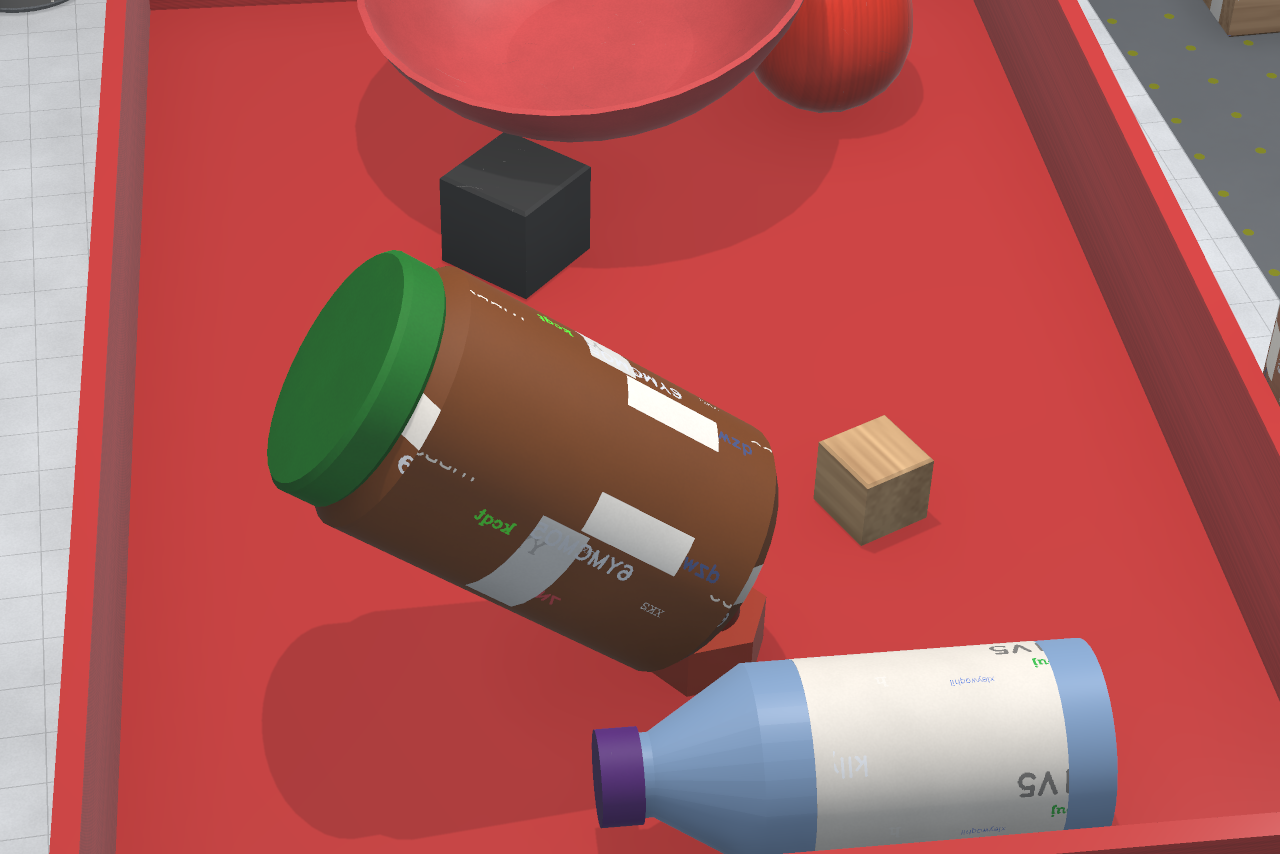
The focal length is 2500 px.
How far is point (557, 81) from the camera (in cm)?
104.5
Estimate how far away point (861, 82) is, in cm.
106.4
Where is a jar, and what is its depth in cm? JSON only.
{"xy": [524, 462], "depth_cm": 73.5}
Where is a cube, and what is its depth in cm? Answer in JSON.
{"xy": [515, 214], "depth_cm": 97.0}
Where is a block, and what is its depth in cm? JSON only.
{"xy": [873, 480], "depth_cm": 87.4}
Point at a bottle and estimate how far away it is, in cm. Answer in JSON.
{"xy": [874, 751], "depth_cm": 74.0}
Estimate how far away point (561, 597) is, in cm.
76.2
